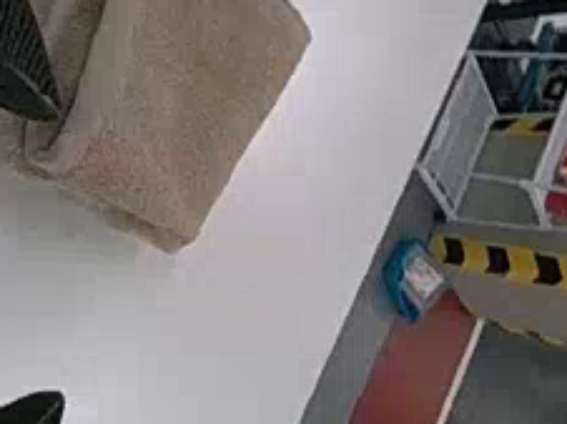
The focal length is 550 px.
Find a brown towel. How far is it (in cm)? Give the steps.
Position in the image: (199, 43)
Edge pixels: (45, 18), (255, 132)
Span in pixels = sqrt((255 - 45)^2 + (132 - 18)^2) = 239 px
Physical span ≈ 12.7 cm
Distance = focal length * physical span / span in pixels = 550 * 12.7 / 239 = 29.2 cm
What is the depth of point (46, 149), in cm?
25.0
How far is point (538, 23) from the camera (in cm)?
269.5
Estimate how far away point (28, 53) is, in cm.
19.4
